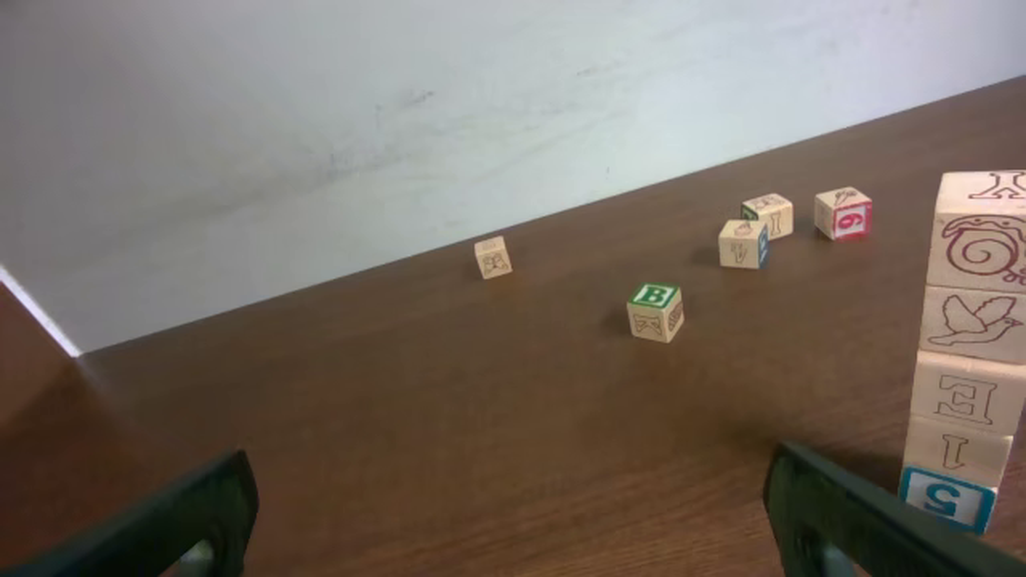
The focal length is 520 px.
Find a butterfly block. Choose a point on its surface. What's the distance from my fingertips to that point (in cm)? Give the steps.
Where the fingertips would meet: pixel (508, 473), depth ≈ 9.5 cm
Butterfly block: pixel (653, 305), depth ≈ 37.1 cm
Forward = object depth - fingertip depth = 37.1 - 9.5 = 27.6 cm
Right of the fingertips ≈ 10.0 cm
Down from the fingertips ≈ -2.3 cm
Straight-line distance = √(forward² + right² + down²) = √(27.6² + 10.0² + (-2.3)²) = 29.4 cm
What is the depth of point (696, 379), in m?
0.341
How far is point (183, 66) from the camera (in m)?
0.514
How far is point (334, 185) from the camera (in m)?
0.586
